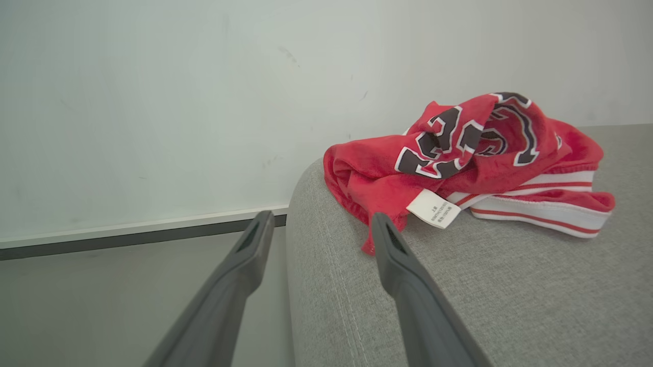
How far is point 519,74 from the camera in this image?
0.556 meters

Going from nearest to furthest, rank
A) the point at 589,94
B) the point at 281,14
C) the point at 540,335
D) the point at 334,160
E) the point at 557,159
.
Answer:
the point at 540,335
the point at 557,159
the point at 334,160
the point at 281,14
the point at 589,94

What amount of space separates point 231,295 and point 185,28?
20.26 inches

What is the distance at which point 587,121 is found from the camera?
0.665 m

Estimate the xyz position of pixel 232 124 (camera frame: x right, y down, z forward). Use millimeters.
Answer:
(-193, -170, 519)

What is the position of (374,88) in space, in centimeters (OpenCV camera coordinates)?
(10.5, -24.9, 52.9)

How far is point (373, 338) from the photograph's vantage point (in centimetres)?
15.5

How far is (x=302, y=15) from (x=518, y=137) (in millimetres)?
431

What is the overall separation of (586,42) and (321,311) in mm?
838

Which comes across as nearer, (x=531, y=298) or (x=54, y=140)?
(x=531, y=298)

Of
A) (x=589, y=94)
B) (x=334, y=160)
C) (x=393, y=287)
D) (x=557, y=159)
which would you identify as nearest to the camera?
(x=393, y=287)

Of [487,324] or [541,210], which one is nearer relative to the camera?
[487,324]

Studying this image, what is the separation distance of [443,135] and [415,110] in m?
0.435

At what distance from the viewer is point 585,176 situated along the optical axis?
0.540ft

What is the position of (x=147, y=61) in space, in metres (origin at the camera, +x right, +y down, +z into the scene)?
(-0.313, -0.254, 0.426)

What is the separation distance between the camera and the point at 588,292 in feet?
0.465

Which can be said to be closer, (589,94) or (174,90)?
(174,90)

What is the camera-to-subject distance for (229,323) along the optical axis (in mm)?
69

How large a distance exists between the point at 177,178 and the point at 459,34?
26.80 inches

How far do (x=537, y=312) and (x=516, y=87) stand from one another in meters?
0.644

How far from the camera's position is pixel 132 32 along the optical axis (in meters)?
0.397

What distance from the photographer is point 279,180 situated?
621 millimetres

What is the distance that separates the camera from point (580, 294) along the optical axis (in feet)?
0.466
